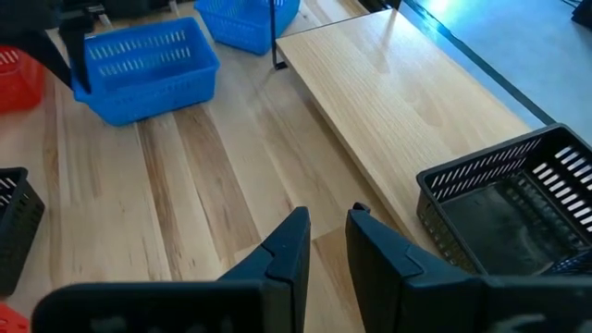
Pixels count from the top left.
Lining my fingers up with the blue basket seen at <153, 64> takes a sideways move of 22.1 centimetres left.
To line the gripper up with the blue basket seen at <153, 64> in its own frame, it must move 4.4 centimetres up.
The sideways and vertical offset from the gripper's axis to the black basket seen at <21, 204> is 26.0 centimetres left and 6.9 centimetres down.
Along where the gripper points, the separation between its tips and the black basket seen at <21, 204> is 14.0 centimetres.
